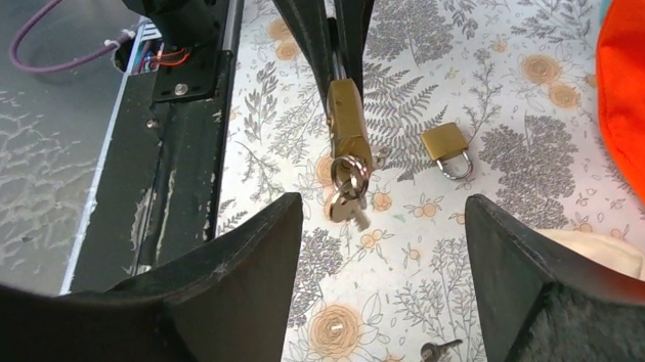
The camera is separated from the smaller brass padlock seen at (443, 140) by 0.42 m.
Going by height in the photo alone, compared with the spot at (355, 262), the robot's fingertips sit higher.
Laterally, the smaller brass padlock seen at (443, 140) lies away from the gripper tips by 0.05 m to the right.
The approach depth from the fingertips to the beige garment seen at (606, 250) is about 0.06 m.
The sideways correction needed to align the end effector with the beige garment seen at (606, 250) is 0.15 m to the right.
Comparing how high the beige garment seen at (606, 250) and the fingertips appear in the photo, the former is lower.
